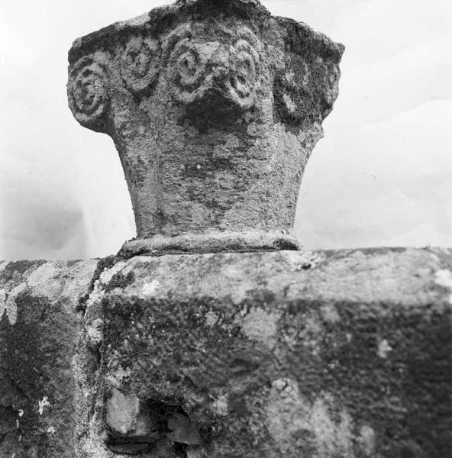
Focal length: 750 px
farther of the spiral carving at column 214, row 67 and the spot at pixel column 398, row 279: spiral carving at column 214, row 67
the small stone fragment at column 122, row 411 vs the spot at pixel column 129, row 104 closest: small stone fragment at column 122, row 411
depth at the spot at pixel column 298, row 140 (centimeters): 125.1
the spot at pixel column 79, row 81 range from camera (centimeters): 123.8
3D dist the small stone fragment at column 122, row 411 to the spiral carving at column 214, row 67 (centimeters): 49.3
